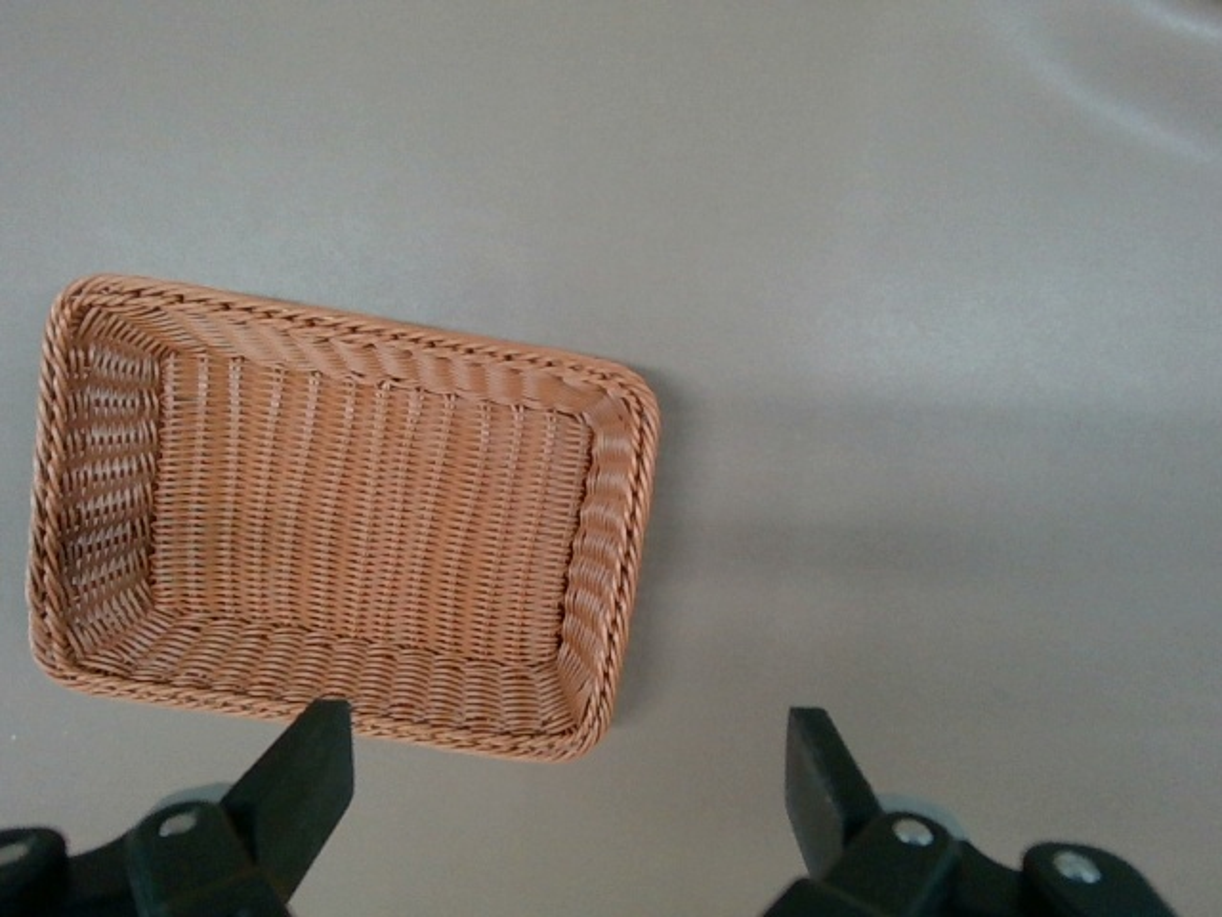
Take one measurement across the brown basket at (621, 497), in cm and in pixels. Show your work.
Real size: about 34.4 cm
Opposite edges: (34, 472), (638, 566)
Size in pixels = sqrt((638 - 34)^2 + (566 - 472)^2) = 611 px
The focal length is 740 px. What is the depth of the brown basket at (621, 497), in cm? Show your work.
Distance from the camera = focal length * real size / size in pixels = 740 * 34.4 / 611 = 41.7 cm
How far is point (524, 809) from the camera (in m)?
0.521
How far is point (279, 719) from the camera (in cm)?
44.0
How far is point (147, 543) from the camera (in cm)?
47.4
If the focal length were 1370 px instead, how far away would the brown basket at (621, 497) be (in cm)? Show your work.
Distance from the camera = focal length * real size / size in pixels = 1370 * 34.4 / 611 = 77.1 cm
